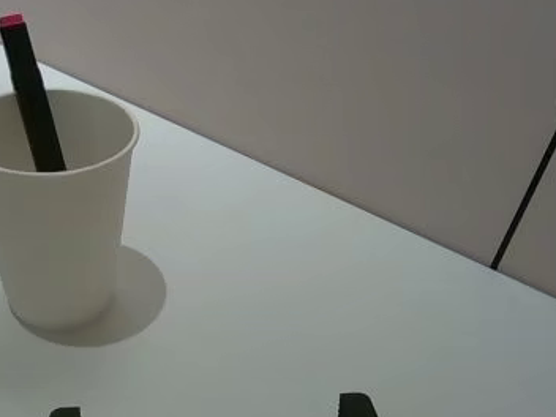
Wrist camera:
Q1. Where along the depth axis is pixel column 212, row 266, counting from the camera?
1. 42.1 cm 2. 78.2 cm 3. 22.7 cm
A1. 1

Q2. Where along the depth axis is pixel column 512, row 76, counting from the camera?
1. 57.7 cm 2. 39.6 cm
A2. 2

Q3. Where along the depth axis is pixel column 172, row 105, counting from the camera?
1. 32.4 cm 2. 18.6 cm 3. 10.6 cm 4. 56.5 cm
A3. 4

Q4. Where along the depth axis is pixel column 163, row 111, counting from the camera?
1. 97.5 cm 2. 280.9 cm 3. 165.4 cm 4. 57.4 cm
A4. 4

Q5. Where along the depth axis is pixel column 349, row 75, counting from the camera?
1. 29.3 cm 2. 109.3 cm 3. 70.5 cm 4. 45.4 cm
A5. 4

